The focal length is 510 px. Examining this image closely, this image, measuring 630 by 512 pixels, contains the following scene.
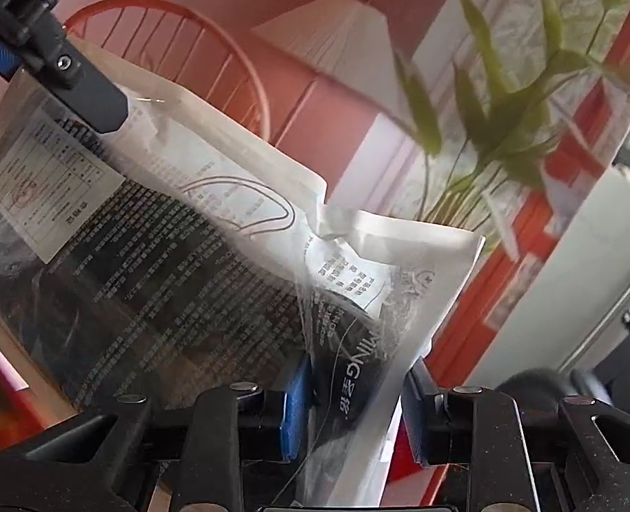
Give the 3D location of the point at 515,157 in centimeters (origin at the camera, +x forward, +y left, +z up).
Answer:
(76.8, -31.7, 15.7)

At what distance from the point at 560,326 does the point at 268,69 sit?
3.248 ft

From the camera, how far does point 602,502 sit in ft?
0.181

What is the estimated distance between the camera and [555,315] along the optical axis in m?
1.223

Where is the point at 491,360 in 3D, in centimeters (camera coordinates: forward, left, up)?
(124.8, -44.7, -27.0)

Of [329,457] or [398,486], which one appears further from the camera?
[398,486]

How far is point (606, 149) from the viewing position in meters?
0.762

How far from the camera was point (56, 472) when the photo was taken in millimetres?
65

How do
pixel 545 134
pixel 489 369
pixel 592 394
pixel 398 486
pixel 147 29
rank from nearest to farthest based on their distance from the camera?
1. pixel 398 486
2. pixel 147 29
3. pixel 545 134
4. pixel 592 394
5. pixel 489 369

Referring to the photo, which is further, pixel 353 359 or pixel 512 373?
pixel 512 373

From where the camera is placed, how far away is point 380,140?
0.760 meters

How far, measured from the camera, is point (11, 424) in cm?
21.2

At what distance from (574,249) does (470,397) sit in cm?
123.8

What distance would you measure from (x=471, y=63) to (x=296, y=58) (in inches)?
10.38

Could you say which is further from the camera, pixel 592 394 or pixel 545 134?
pixel 592 394

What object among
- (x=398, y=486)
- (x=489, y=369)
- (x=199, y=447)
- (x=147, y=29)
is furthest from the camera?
(x=489, y=369)

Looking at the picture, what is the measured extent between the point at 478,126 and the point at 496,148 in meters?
0.048

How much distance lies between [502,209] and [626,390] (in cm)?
43.7

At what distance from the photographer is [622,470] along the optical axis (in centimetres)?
6.1

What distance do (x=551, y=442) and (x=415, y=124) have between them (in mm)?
720

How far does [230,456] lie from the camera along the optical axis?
74mm

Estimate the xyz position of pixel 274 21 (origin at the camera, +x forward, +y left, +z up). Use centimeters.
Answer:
(69.4, 6.3, 34.0)

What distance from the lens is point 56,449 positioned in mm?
74
